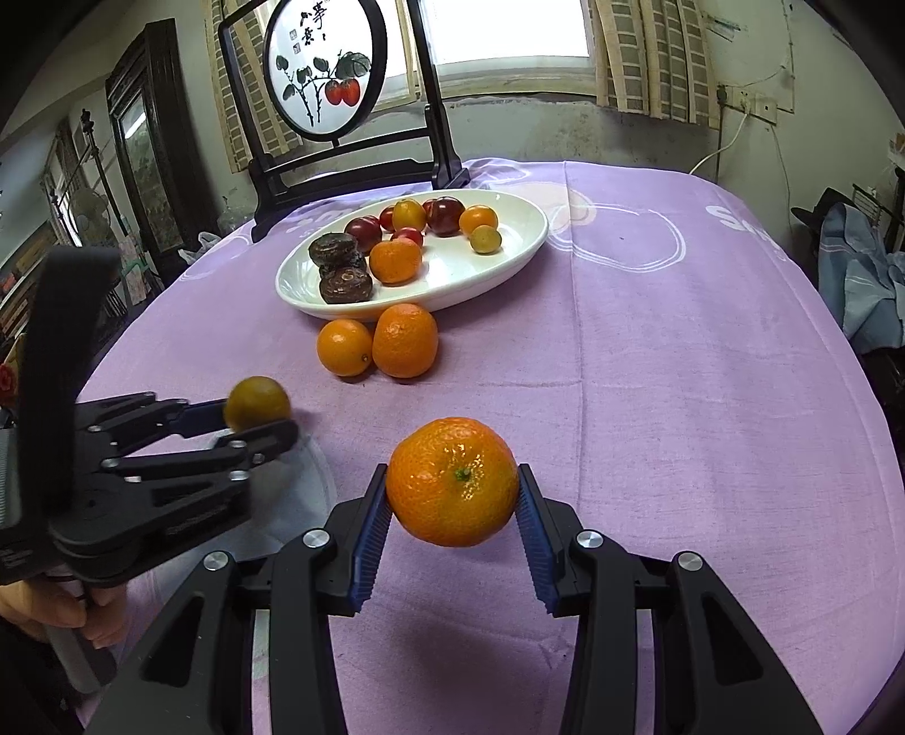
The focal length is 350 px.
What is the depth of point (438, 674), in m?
0.103
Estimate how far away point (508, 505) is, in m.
0.101
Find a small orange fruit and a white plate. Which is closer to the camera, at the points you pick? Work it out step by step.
Small orange fruit: at (451, 475), depth ≈ 9.6 cm
White plate: at (447, 256), depth ≈ 30.4 cm
Depths: 9.6 < 30.4
Answer: small orange fruit
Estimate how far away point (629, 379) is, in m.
0.183
